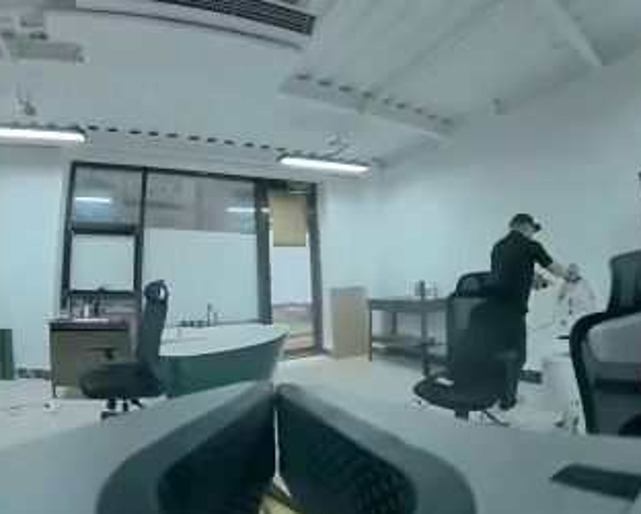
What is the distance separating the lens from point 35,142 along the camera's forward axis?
11.356 ft

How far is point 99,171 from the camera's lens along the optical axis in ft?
14.06

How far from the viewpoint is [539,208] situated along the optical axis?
11.738 ft

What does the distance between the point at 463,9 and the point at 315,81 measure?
1724 mm

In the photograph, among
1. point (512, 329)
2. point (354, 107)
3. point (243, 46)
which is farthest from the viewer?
point (354, 107)

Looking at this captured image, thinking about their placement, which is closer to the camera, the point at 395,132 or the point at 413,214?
the point at 395,132

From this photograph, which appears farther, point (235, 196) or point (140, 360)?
point (235, 196)

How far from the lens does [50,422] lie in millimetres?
2322

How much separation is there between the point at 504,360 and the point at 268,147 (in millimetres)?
4580

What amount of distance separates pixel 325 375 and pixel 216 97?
4142 mm

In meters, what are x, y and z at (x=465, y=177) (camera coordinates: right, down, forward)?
(2.229, -1.156, 4.484)

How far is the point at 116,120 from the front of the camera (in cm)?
351.5

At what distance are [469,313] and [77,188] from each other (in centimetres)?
569.7

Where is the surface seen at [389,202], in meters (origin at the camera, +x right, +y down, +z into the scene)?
(1.338, -1.032, 5.903)

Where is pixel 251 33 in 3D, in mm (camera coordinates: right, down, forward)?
(-474, -1643, 1894)

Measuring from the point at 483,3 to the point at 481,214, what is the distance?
9.456 ft

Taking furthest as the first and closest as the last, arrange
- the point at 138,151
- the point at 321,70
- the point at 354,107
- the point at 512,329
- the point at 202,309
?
the point at 202,309, the point at 138,151, the point at 354,107, the point at 321,70, the point at 512,329

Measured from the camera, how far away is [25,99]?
248.3 cm

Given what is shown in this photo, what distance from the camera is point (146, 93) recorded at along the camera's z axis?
301.7cm

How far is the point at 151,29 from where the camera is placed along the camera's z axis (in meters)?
1.64

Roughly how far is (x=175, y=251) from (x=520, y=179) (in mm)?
5318

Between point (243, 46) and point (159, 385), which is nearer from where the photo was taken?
point (243, 46)

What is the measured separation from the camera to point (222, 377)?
321.3 centimetres
